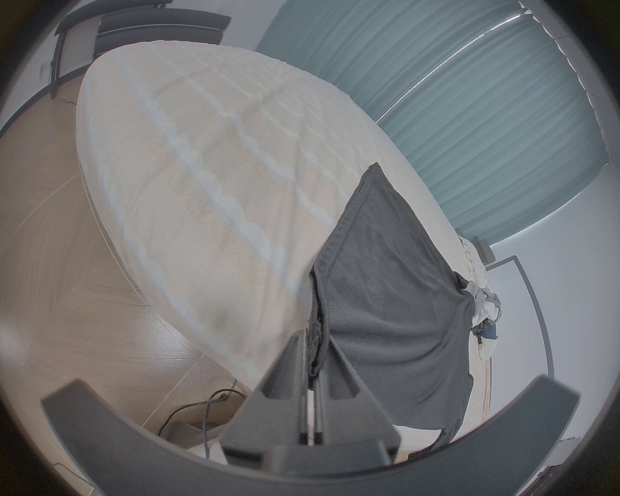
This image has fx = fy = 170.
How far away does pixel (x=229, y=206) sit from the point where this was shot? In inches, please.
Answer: around 4.8 inches
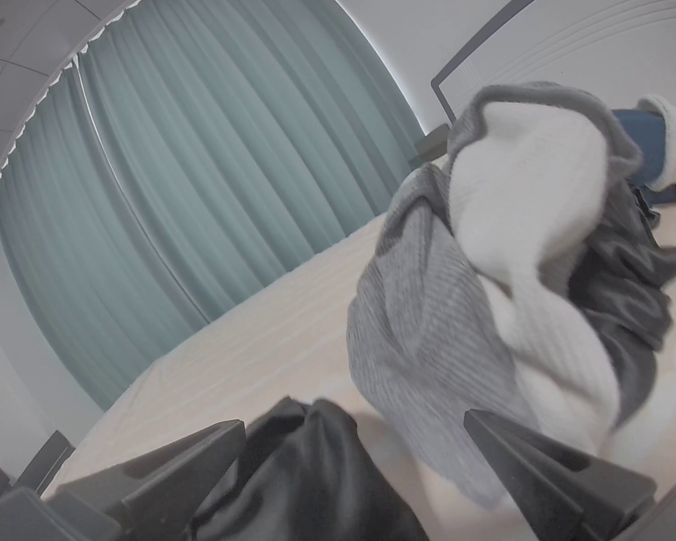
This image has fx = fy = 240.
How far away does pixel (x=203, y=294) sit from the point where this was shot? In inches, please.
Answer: around 52.1 inches
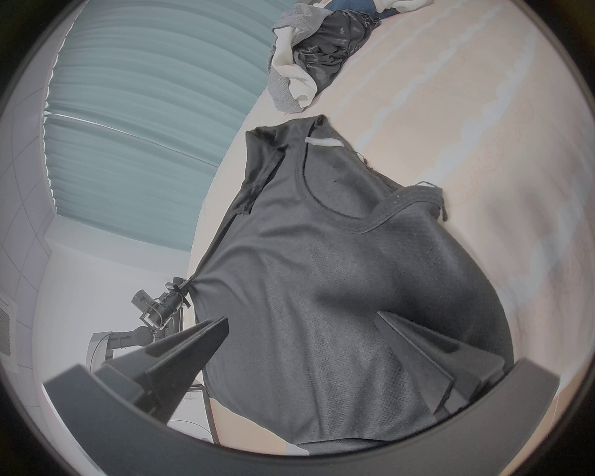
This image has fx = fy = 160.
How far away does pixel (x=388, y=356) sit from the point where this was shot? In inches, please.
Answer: around 2.7 inches
